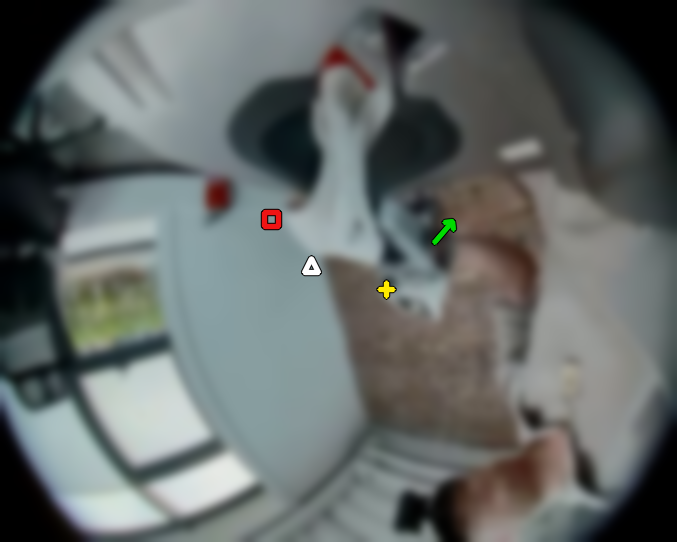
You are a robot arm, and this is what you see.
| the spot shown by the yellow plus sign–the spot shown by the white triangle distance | 1146 millimetres |
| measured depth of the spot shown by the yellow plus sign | 213 millimetres |
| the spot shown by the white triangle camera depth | 1314 millimetres |
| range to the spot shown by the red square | 1101 millimetres |
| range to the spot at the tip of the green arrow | 727 millimetres |
